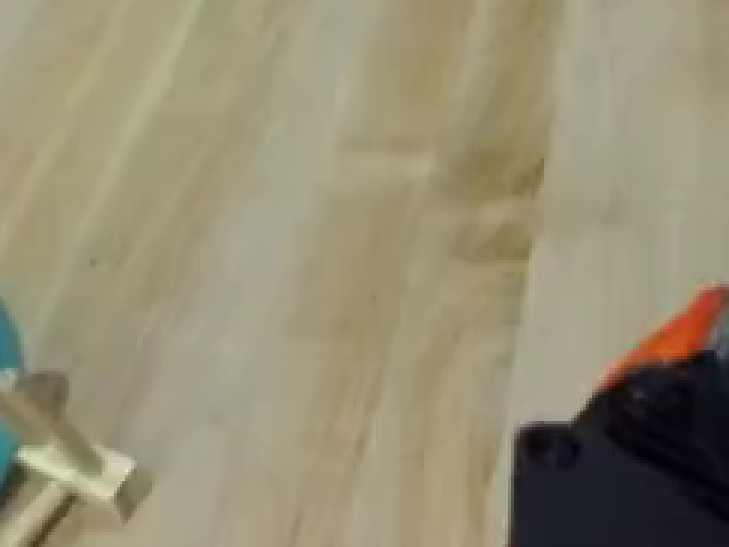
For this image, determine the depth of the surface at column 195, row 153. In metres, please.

About 0.482 metres.

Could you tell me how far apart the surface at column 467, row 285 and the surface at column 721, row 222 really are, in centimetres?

About 9.8 centimetres.

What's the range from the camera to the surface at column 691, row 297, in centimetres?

About 37.7 centimetres.

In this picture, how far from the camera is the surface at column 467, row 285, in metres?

About 0.403 metres.

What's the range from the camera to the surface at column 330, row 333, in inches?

About 15.9 inches.

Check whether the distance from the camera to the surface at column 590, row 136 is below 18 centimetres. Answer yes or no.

No.

